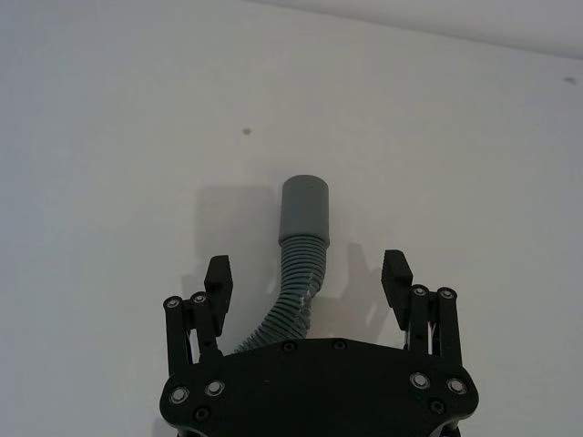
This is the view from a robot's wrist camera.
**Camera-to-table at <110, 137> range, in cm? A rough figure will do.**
Approximately 27 cm.

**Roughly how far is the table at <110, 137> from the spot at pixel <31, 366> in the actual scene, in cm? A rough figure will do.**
Approximately 16 cm.

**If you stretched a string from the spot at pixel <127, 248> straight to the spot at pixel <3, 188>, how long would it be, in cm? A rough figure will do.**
Approximately 11 cm.

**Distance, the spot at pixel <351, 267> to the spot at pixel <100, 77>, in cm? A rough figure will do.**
Approximately 26 cm.

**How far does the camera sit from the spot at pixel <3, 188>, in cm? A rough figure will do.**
Approximately 25 cm.

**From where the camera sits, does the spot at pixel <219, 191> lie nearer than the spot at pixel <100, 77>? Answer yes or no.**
Yes.

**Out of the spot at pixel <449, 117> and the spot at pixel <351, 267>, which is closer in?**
The spot at pixel <351, 267>.

